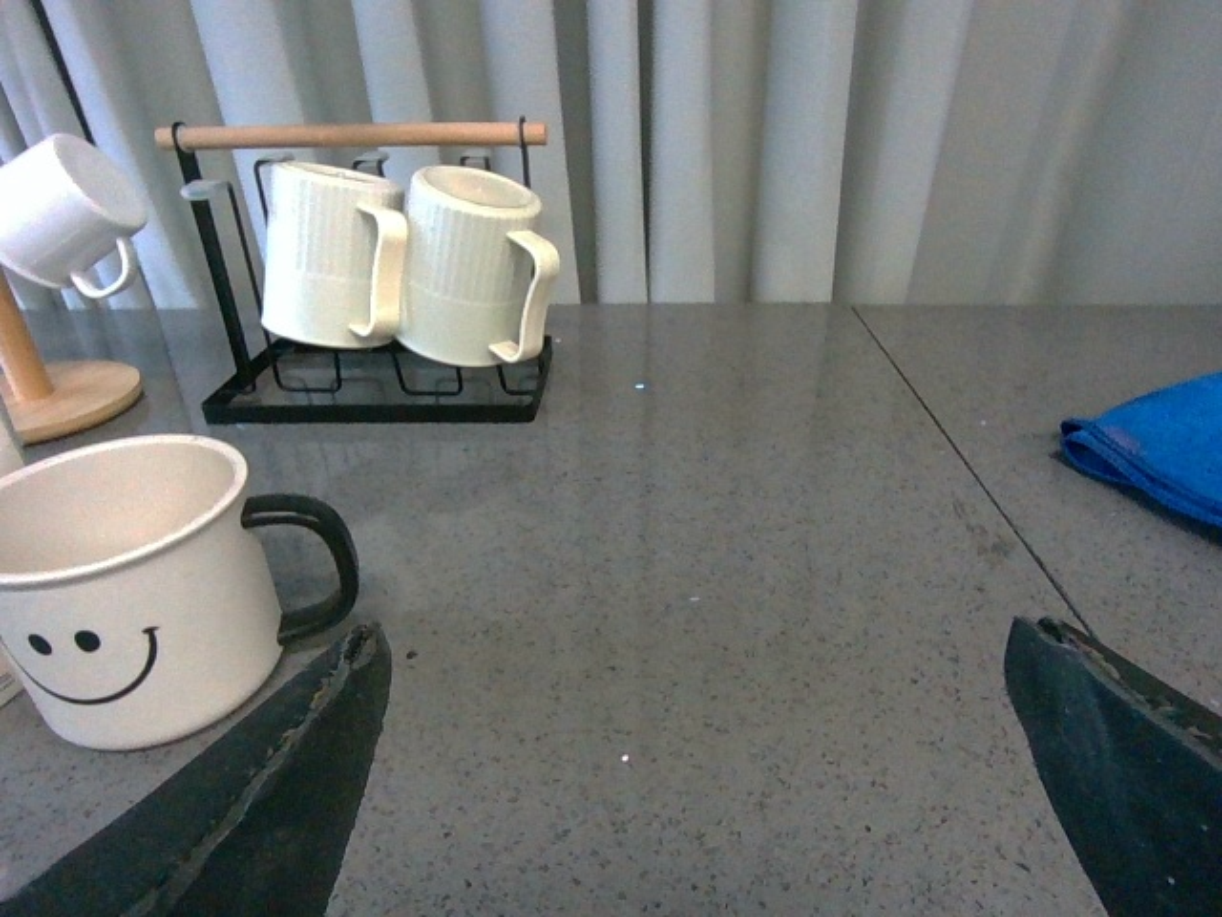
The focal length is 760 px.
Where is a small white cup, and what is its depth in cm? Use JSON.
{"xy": [337, 224], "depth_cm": 42.9}
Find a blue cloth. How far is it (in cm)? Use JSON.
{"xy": [1156, 444], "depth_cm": 42.9}
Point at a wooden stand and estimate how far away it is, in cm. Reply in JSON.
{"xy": [58, 400], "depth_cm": 51.7}
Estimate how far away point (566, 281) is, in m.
0.713
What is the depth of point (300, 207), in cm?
42.5
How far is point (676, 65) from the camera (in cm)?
61.4
